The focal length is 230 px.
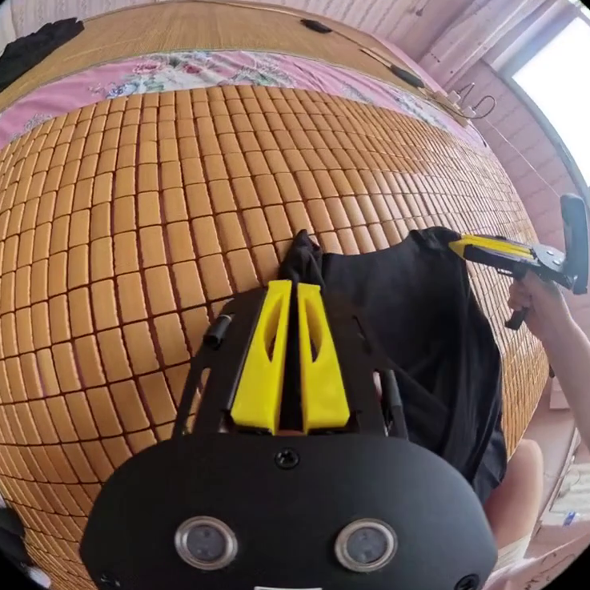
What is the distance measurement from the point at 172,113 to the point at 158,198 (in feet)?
0.499

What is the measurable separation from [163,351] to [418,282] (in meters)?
0.291

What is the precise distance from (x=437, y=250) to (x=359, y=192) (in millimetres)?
141

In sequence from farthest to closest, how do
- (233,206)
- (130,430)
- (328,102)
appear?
(328,102) → (233,206) → (130,430)

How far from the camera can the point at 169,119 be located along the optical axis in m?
0.213

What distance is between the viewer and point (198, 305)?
0.610ft

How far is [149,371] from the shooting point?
160 millimetres

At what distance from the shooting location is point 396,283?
0.253 metres

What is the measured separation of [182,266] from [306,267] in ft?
0.378

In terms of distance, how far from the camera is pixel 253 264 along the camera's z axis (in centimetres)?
21.2

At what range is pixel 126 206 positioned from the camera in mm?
178

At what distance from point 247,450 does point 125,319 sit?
0.174 m

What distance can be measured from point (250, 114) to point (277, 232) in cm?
19.7

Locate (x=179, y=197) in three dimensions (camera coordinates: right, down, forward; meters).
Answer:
(-0.118, -0.098, 0.199)

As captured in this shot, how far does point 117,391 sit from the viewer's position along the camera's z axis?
0.146 meters

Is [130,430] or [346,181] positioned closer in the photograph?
[130,430]

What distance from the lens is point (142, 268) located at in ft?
0.572

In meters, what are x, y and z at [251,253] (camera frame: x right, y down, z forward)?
(-0.042, -0.040, 0.214)

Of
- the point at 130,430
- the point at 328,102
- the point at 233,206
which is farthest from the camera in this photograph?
the point at 328,102

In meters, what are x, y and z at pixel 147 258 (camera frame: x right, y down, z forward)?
(-0.134, -0.031, 0.178)

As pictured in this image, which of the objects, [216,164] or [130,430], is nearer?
[130,430]

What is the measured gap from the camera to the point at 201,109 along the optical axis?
23.2 cm
